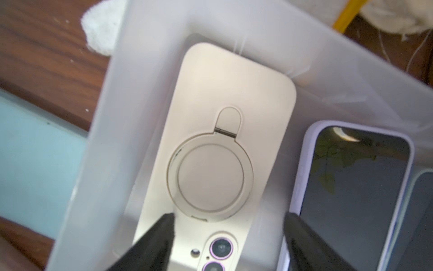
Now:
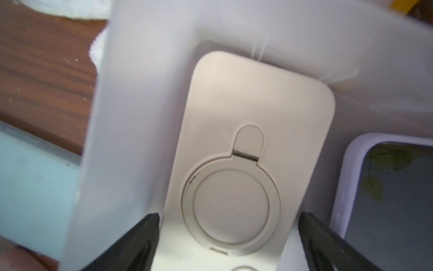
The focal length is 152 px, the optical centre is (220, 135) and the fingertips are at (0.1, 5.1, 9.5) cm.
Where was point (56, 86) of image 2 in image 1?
[40, 44]
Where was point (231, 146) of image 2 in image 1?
[214, 123]
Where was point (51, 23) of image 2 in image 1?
out of view
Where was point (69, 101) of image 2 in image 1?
[54, 61]
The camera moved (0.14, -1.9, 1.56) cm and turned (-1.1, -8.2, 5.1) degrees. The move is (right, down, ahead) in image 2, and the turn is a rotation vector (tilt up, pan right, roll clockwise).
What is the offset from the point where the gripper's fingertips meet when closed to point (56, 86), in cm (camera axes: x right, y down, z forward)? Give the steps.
In image 1: (40, 44)
Lens distortion: small
With the camera's turn undone = (40, 44) rotated by (1.1, 8.2, -5.1) degrees = (77, 67)
Parallax in x = 77 − 56 = 21 px
Pixels from centre = 77 − 220 = -143 px
Depth = (focal length × move right − pixels from centre × move ahead) / parallax = (152 × 0.14 − (-143) × 1.56) / 21 = (21.28 − (-223.08)) / 21 = 244.36 / 21 = 11.6 cm
Right of the camera ≈ -12.6 cm
Down from the camera ≈ -3.5 cm
Offset = (right, down, depth) − fingertips = (-12.6, -3.5, 11.6) − (0.1, 5.1, 9.5) = (-12.7, -8.6, 2.1) cm
Between the fingers? no
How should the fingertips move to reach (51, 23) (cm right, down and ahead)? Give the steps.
In image 1: out of view, so can't triangulate
Depth by eye ≈ 10.4 cm
Right of the camera ≈ -11.6 cm
Down from the camera ≈ -7.2 cm
Offset = (right, down, depth) − fingertips = (-11.6, -7.2, 10.4) − (0.1, 5.1, 9.5) = (-11.7, -12.3, 0.9) cm
Between the fingers? no
